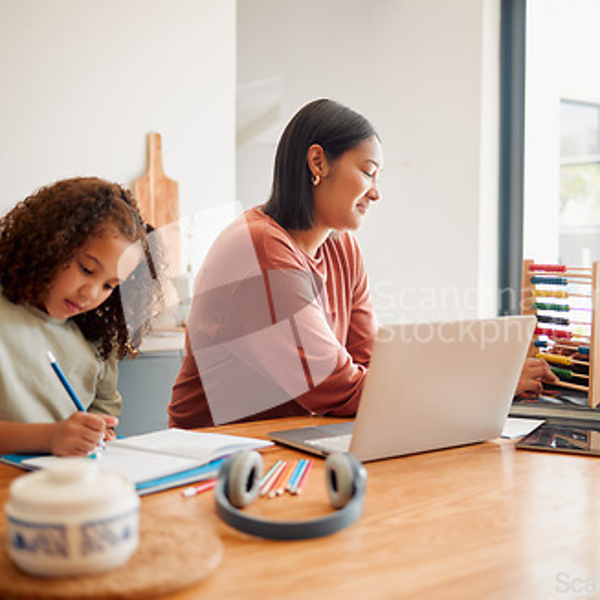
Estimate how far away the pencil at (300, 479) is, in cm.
112.1
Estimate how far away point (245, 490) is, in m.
0.973
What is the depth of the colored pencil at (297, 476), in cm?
112.2
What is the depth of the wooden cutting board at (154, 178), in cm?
322.5
